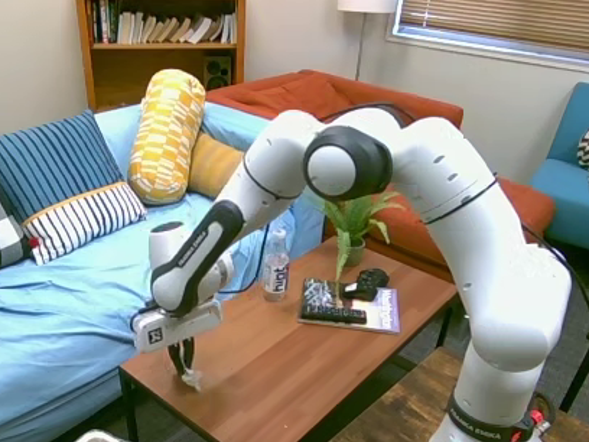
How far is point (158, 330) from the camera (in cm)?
118.0
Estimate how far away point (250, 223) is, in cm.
93.2
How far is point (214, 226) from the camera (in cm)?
93.8
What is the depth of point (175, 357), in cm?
123.5
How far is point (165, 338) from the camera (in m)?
1.194
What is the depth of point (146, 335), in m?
1.165
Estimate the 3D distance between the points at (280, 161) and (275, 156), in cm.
1.1
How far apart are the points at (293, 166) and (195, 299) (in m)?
0.292
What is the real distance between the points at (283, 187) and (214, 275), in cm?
23.6
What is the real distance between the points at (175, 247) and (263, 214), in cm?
23.8
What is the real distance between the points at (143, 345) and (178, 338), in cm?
8.0
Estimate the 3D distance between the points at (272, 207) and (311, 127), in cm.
13.9
